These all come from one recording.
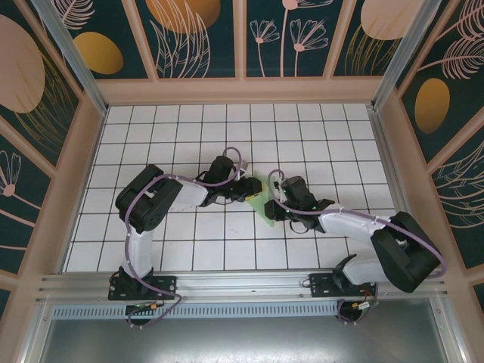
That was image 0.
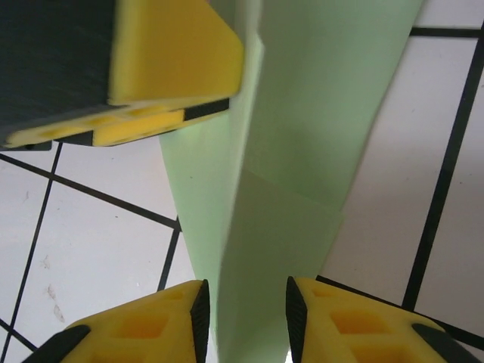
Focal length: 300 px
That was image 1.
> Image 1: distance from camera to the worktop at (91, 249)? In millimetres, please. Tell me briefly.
Maybe 165mm.
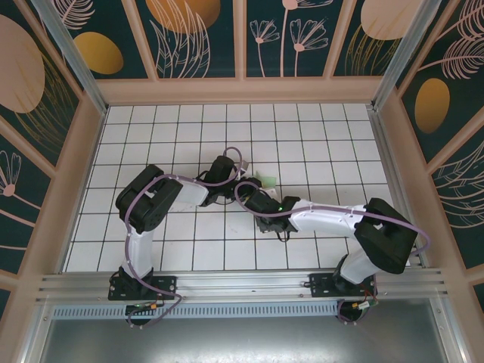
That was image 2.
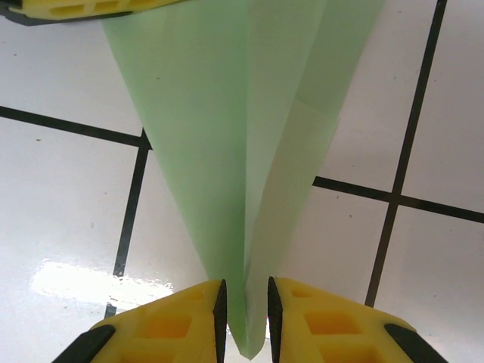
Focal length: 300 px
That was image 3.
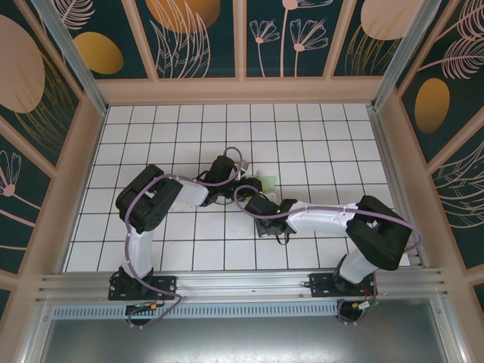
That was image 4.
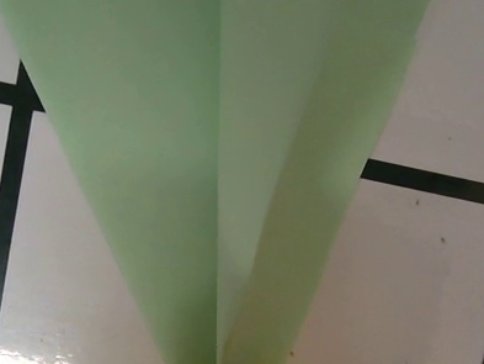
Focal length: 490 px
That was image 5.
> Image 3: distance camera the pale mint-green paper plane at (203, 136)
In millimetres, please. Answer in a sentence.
The camera is 112mm from the pale mint-green paper plane at (203, 136).
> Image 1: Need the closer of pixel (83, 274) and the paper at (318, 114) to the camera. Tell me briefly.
The paper at (318, 114), by the look of it.
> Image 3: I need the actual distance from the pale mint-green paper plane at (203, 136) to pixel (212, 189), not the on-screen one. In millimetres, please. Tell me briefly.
About 20mm apart.
